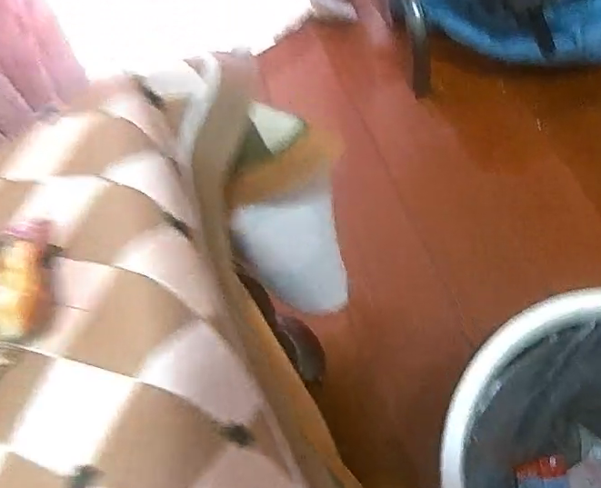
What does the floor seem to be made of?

Wood, or something that looks like it

distance camera the surface at 285,220
I need it in centimetres.

around 55 centimeters

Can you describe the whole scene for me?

A surface with a tan, pink and white diamond pattern fills the left side, beside a reddish-brown floor. A round bin with a pale rim stands at the lower right, and something blue sits near a dark leg at the top right. The picture is blurry, with very bright light at the top left.

Which lies at a shorter distance from the camera: the black stand leg at 412,26 or the checkered table at 130,453?

the checkered table

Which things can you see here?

A diamond-patterned surface, a bin, a pink curtain, a dark leg, a blue item, a blurry white object, a small orange item

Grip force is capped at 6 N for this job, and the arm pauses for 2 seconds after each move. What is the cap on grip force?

6 N

